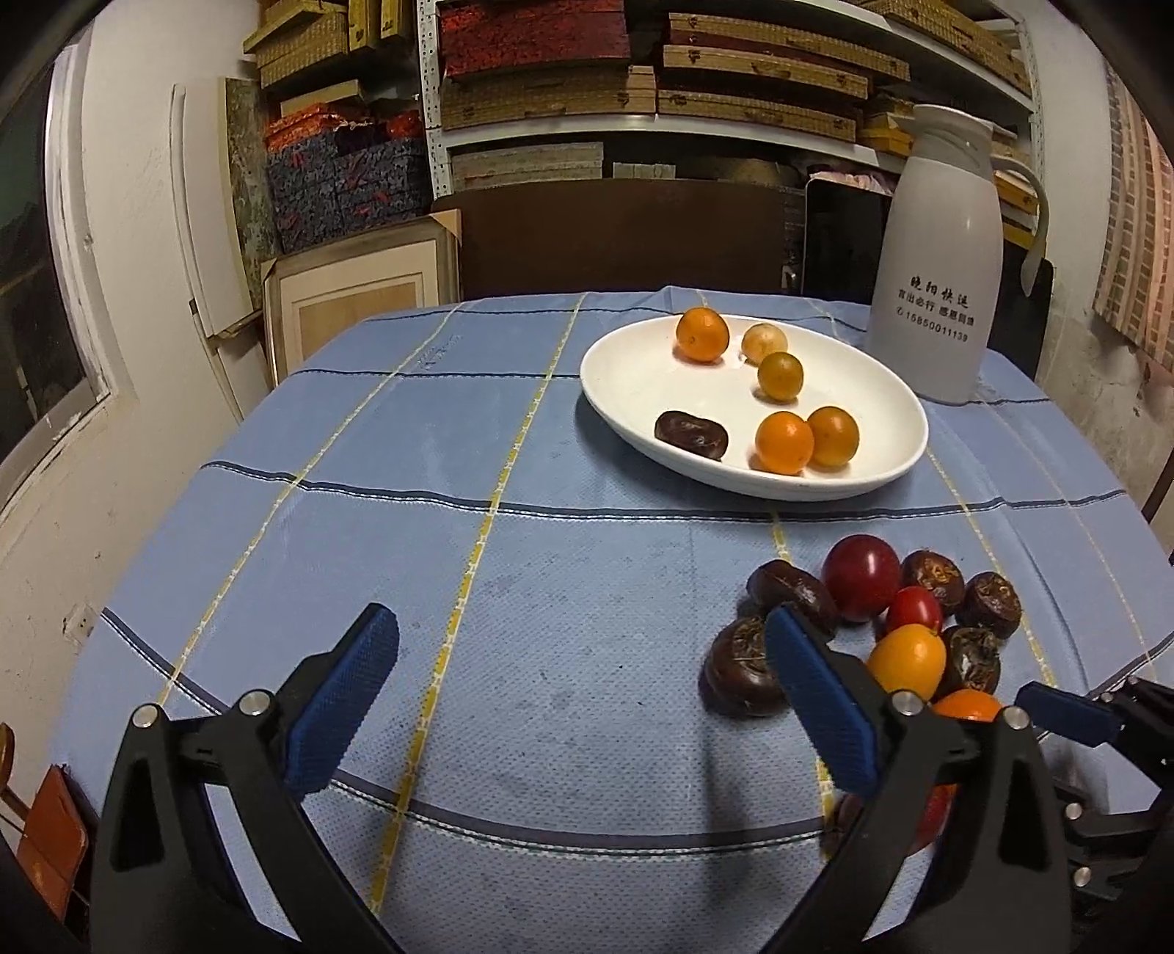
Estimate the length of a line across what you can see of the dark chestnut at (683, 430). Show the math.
Actual size ≈ 4.3 cm
Opposite edges: (655, 422), (728, 445)
Size in pixels = √((728 − 655)² + (445 − 422)²) = 77 px
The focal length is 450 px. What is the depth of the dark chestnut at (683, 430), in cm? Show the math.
Depth = focal length × actual size / size in pixels = 450 × 4.3 / 77 = 25.1 cm
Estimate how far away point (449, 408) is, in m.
0.346
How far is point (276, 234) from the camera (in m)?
1.043
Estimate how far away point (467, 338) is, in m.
0.464
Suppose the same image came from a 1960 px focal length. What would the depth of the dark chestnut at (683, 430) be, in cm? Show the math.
Depth = focal length × actual size / size in pixels = 1960 × 4.3 / 77 = 109.5 cm
